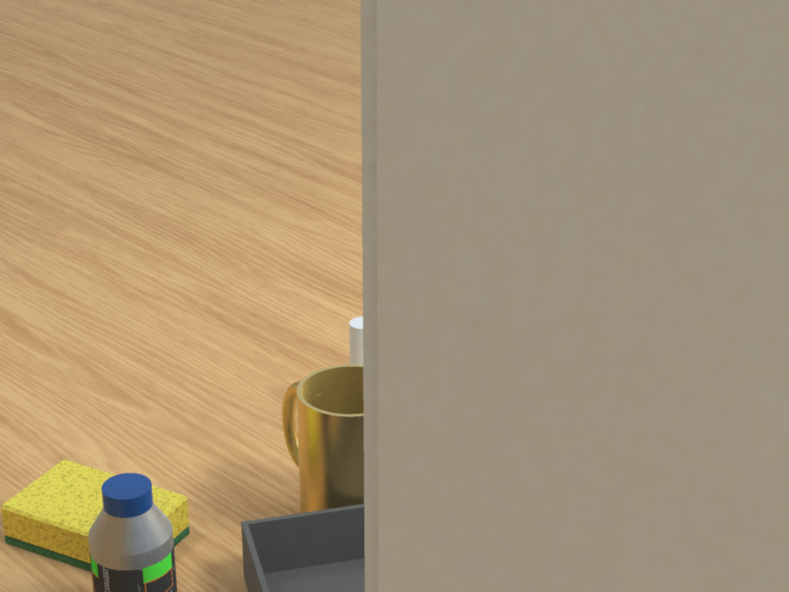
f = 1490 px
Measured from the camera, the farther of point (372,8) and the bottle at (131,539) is the bottle at (131,539).
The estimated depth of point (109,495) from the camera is 89.0 cm.
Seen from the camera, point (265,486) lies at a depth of 109.6 cm.
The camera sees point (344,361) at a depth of 127.7 cm.
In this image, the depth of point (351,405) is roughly 104.8 cm.
